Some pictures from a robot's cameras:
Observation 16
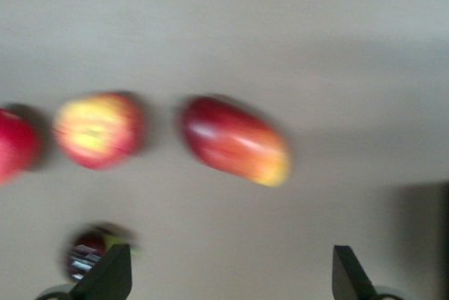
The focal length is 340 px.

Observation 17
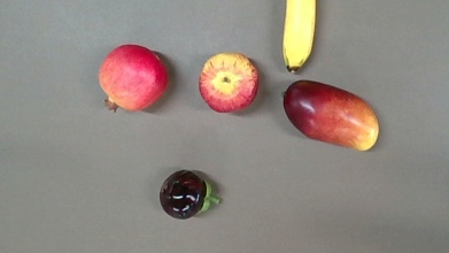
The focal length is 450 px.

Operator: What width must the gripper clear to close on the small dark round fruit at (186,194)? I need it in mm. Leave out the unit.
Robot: 70
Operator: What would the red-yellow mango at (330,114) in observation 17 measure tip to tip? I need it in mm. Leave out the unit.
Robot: 117
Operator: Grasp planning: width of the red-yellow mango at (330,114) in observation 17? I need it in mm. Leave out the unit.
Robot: 65
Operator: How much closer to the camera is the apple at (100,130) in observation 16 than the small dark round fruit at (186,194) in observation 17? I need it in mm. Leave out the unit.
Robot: 238
